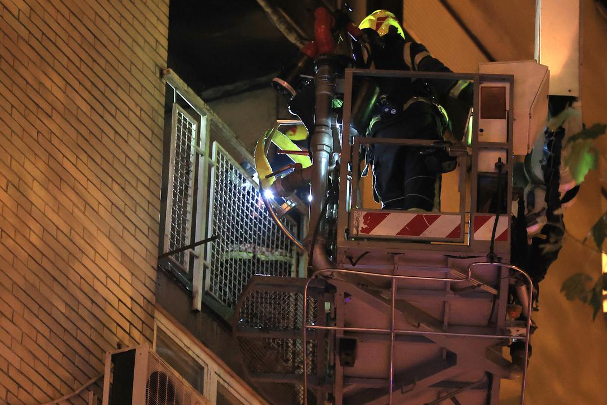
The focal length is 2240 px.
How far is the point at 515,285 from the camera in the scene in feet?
56.4

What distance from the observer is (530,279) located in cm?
1628

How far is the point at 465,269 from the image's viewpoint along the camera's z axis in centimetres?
1681

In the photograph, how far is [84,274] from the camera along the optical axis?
59.1 feet

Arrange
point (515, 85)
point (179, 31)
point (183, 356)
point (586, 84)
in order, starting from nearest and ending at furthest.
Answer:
1. point (515, 85)
2. point (183, 356)
3. point (179, 31)
4. point (586, 84)

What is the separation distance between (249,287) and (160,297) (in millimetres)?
3455

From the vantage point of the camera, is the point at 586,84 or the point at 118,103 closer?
the point at 118,103

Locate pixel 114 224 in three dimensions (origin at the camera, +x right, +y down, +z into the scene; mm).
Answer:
(-1595, 181, 18911)

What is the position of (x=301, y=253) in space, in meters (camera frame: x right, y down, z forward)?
(-0.02, 0.59, 25.86)

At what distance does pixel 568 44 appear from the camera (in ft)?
60.6

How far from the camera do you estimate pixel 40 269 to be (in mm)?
17256

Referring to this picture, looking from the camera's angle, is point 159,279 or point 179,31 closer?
point 159,279

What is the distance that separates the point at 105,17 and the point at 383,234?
4730mm

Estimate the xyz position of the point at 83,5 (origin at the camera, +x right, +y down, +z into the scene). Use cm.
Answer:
(-193, -172, 1963)

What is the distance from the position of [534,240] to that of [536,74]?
130 centimetres

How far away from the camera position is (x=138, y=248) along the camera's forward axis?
19.4 meters

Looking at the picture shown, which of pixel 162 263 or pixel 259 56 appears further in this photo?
pixel 259 56

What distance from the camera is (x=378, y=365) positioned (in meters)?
18.5

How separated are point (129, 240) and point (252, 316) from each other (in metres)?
5.12

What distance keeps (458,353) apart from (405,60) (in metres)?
2.63

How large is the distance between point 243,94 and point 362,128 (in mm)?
10434

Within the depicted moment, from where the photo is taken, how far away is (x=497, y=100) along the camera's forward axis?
56.6ft

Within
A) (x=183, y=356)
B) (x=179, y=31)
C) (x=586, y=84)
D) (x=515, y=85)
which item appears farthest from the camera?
(x=586, y=84)
